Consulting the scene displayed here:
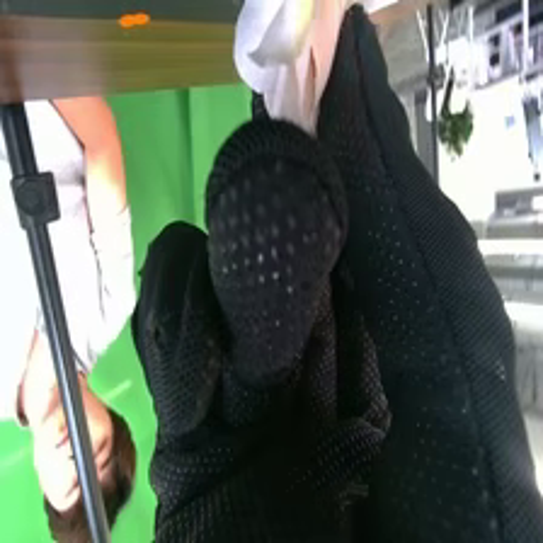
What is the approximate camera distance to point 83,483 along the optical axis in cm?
30.4

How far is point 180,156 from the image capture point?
1160 mm

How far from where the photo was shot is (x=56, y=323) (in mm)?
289

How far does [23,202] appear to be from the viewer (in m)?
0.270

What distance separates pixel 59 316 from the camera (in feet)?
0.956

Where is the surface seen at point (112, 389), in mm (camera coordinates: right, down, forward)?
(-560, 234, 941)

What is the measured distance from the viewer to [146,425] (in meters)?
1.024

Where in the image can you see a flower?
(282, 54)

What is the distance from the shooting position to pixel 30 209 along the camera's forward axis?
0.894ft

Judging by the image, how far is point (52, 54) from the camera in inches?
8.70

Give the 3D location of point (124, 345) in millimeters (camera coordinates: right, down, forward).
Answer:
(-531, 153, 966)
